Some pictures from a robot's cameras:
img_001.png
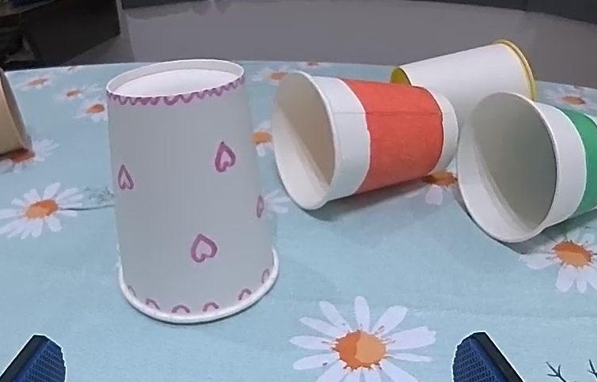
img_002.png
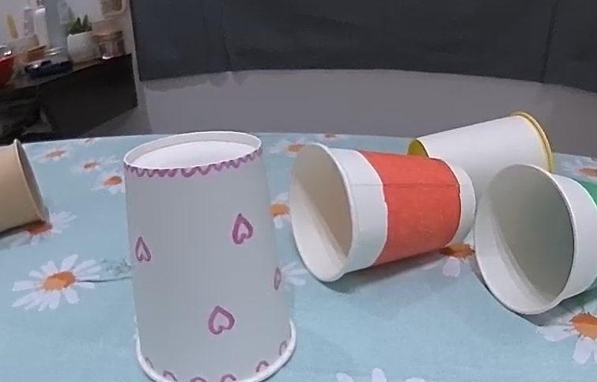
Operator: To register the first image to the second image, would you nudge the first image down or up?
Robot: down
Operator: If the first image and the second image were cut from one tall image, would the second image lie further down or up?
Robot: up
